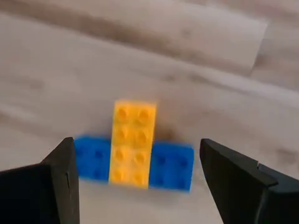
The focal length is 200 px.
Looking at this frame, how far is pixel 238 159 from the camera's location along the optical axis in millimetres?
79

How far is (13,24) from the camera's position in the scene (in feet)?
0.57

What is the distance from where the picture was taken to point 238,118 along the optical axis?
163mm

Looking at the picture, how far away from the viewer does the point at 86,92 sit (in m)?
0.17

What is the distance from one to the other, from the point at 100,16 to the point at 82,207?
172 millimetres

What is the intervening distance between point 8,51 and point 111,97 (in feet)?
0.35

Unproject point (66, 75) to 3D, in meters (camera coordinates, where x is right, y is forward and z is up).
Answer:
(-0.072, 0.174, 0.032)

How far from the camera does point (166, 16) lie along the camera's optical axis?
160 mm

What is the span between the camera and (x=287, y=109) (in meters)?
0.16

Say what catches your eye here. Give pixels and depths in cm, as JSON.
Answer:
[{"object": "blue brick", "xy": [172, 166], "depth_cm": 15.0}, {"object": "yellow brick", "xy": [132, 143], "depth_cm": 14.4}]

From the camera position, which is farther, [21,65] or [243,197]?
[21,65]

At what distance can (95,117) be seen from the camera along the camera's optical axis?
17.5 centimetres

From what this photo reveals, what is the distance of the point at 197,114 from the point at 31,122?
5.85 inches

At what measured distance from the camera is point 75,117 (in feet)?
0.58

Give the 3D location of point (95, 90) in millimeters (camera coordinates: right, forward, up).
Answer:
(-47, 173, 19)

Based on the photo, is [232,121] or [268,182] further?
[232,121]

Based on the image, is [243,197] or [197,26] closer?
[243,197]
